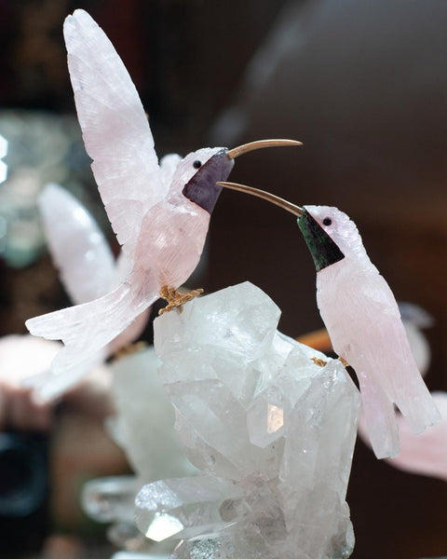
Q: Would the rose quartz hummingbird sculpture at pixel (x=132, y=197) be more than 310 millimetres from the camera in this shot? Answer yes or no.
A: Yes
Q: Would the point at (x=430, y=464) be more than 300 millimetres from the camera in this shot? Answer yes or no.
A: Yes
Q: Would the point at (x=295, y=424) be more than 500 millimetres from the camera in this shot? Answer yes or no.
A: No
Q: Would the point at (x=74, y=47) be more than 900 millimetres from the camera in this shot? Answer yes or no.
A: No
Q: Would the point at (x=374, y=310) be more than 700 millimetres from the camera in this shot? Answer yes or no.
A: No
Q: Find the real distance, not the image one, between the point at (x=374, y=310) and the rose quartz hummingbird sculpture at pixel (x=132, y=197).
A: They're about 3.7 inches apart.
